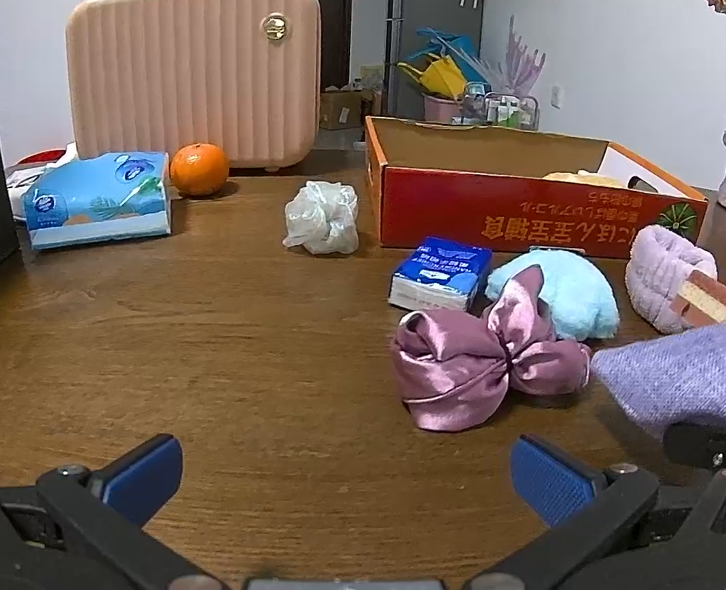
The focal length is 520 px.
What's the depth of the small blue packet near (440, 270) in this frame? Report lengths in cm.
The depth is 34.8 centimetres.

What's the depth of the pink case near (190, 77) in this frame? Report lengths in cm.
The depth is 52.8 centimetres.

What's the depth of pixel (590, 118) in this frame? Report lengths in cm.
The depth is 160.9 centimetres.

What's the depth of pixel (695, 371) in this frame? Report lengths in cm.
The depth is 19.6 centimetres.

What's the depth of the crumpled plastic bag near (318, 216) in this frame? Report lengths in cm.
The depth is 39.8 centimetres.

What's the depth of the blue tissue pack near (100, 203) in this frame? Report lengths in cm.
The depth is 39.9 centimetres.

